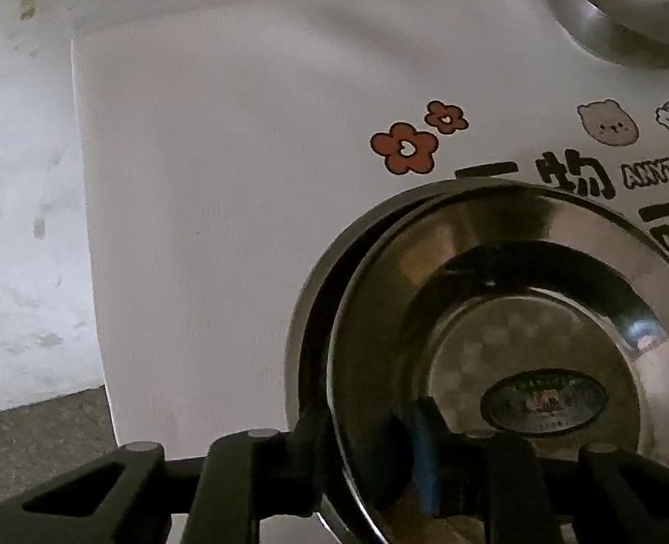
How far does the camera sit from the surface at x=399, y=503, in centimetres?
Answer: 14.5 centimetres
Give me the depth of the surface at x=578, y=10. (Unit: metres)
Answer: 0.260 metres
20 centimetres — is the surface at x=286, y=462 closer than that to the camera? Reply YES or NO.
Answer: YES
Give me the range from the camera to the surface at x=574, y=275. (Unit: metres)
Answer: 0.198 metres
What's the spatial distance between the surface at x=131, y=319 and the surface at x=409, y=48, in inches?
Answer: 7.9 inches
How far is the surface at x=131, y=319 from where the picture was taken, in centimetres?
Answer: 21.2 centimetres
